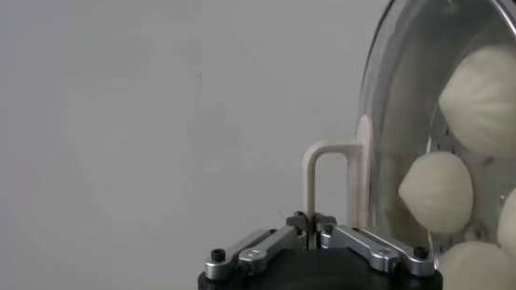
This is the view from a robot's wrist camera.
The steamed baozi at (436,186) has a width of 6.2 cm.
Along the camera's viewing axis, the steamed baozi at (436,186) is 27.0 cm out.
